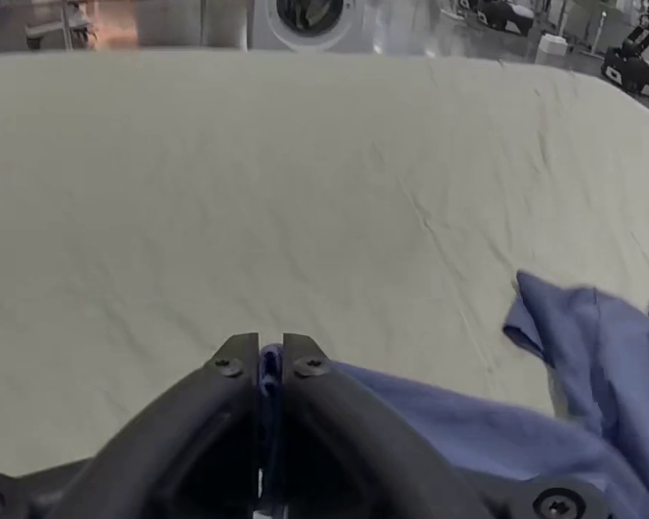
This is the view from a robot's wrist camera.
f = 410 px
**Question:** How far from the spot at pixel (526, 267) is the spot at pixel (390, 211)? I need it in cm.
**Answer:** Close to 16.7 cm.

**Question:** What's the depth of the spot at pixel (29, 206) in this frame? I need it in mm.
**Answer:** 370 mm.

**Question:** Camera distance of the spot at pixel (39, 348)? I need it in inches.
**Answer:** 10.6 in, roughly.

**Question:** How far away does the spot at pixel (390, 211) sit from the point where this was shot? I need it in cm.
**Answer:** 46.2 cm.

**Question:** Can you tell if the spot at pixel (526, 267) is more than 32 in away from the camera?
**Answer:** No

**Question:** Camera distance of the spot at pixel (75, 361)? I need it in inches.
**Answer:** Maybe 10.8 in.

